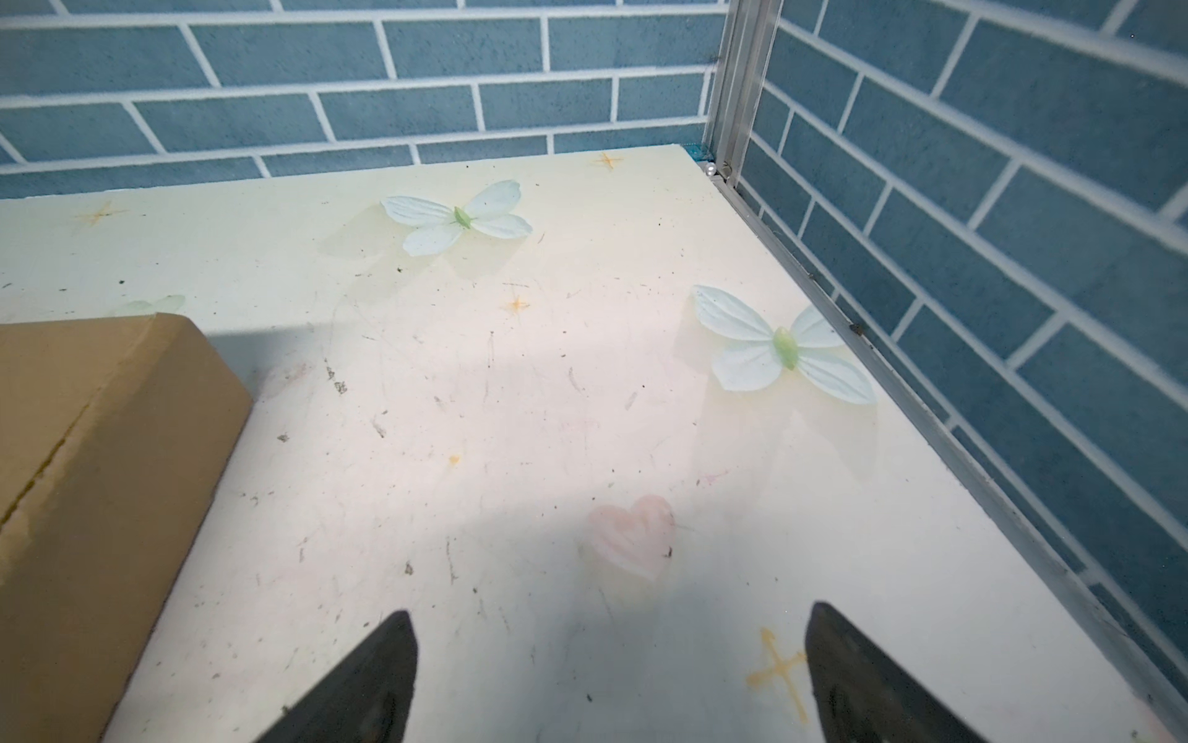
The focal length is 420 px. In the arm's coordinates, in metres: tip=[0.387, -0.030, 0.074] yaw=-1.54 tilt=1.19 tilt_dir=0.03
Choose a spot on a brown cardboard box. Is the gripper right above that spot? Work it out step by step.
Brown cardboard box: pixel (125, 406)
Going straight down, the gripper lands at: (596, 681)
Gap right in the image ≈ -0.160 m
Gap up in the image ≈ 0.066 m
Image right, in the arm's axes = (cos(yaw), sin(yaw)) = (cos(-1.54), sin(-1.54)) = (0.031, -1.000)
Image up, in the arm's axes = (-sin(yaw), cos(yaw)) = (1.000, 0.031)
Move = gap right × image right + gap up × image up = -0.160 × (0.031, -1.000) + 0.066 × (1.000, 0.031) = (0.061, 0.162) m
New position = tip + move = (0.387, -0.030) + (0.061, 0.162) = (0.448, 0.132) m
Distance to move = √(0.061² + 0.162²) = 0.173 m
Lined up (within 0.02 m)? 0.173 ≥ 0.02, so no
